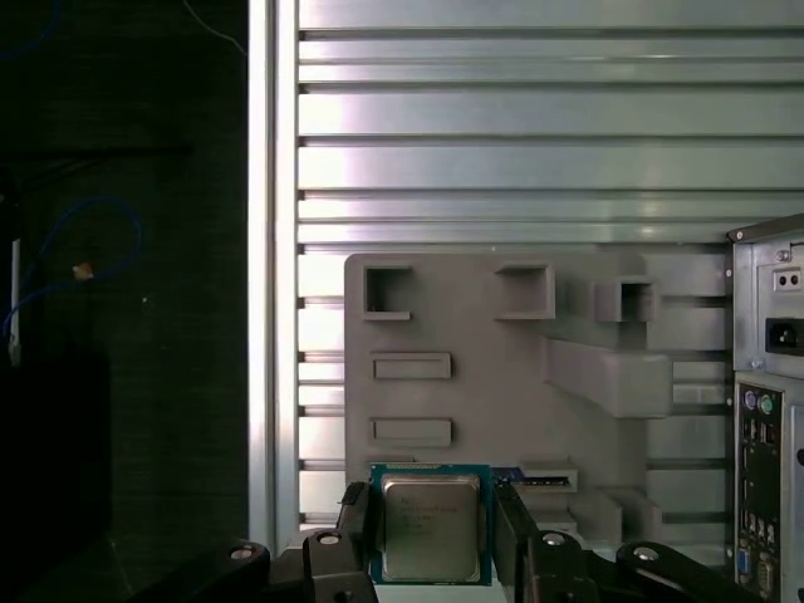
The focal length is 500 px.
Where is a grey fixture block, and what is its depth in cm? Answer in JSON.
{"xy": [390, 432], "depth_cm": 35.1}
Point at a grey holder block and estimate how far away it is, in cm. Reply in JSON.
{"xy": [630, 383], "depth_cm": 21.8}
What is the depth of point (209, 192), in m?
1.222
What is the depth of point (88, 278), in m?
1.225
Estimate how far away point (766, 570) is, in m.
0.323
